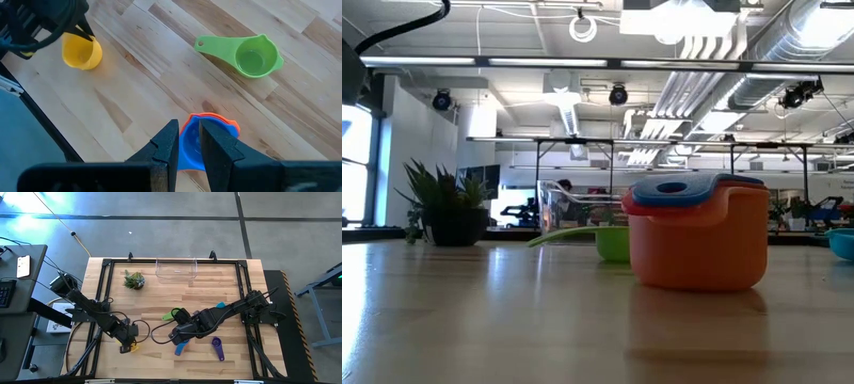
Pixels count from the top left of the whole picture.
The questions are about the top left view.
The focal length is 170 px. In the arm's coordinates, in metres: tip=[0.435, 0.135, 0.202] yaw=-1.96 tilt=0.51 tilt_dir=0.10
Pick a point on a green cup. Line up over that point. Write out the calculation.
Green cup: pixel (251, 57)
Where the gripper would land: (210, 116)
Gap right in the picture ≈ 0.071 m
Gap up in the picture ≈ 0.101 m
Picture right, in the arm's axes = (cos(yaw), sin(yaw)) = (cos(-1.96), sin(-1.96)) = (-0.379, -0.925)
Picture up, in the arm's axes = (-sin(yaw), cos(yaw)) = (0.925, -0.379)
Move = gap right * picture right + gap up * picture up = 0.071 * (-0.379, -0.925) + 0.101 * (0.925, -0.379) = (0.067, -0.104) m
Goal = tip + move = (0.435, 0.135) + (0.067, -0.104) = (0.502, 0.031) m
Length of the move = sqrt(0.067^2 + (-0.104)^2) = 0.124 m
Lined up already (within 0.02 m)? 0.124 >= 0.02, so no
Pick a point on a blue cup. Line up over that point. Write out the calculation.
Blue cup: pixel (190, 143)
Where the gripper would land: (210, 116)
Gap right in the picture ≈ -0.027 m
Gap up in the picture ≈ -0.040 m
Picture right, in the arm's axes = (cos(yaw), sin(yaw)) = (cos(-1.96), sin(-1.96)) = (-0.379, -0.925)
Picture up, in the arm's axes = (-sin(yaw), cos(yaw)) = (0.925, -0.379)
Move = gap right * picture right + gap up * picture up = -0.027 * (-0.379, -0.925) + (-0.040) * (0.925, -0.379) = (-0.027, 0.040) m
Goal = tip + move = (0.435, 0.135) + (-0.027, 0.040) = (0.408, 0.175) m
Length of the move = sqrt((-0.027)^2 + 0.040^2) = 0.048 m
Lined up already (within 0.02 m)? 0.048 >= 0.02, so no
